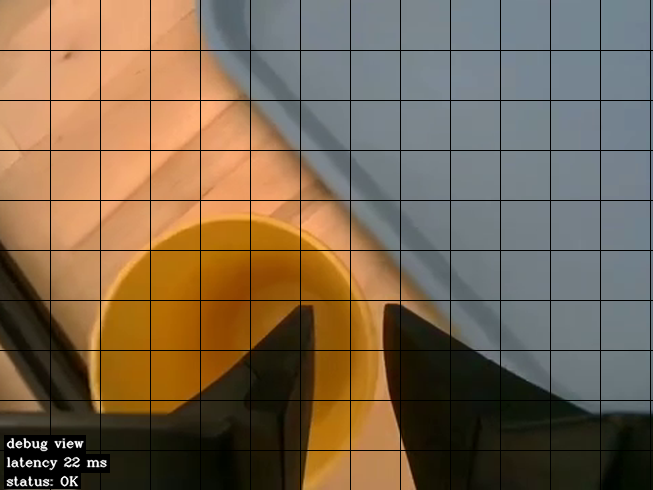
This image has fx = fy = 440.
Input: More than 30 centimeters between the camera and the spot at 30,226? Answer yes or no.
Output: No
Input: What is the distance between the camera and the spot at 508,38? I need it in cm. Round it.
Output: 24 centimeters
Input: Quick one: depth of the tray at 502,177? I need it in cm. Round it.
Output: 23 centimeters
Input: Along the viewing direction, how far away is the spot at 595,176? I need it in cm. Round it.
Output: 23 centimeters
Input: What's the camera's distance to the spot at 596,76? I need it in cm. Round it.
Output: 24 centimeters
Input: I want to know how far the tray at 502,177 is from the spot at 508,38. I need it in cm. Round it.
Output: 8 centimeters
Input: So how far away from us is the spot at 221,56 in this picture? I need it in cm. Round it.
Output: 23 centimeters
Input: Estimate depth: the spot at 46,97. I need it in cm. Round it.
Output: 25 centimeters
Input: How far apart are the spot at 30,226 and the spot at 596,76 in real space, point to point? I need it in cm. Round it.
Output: 32 centimeters
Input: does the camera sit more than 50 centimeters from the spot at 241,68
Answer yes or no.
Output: No
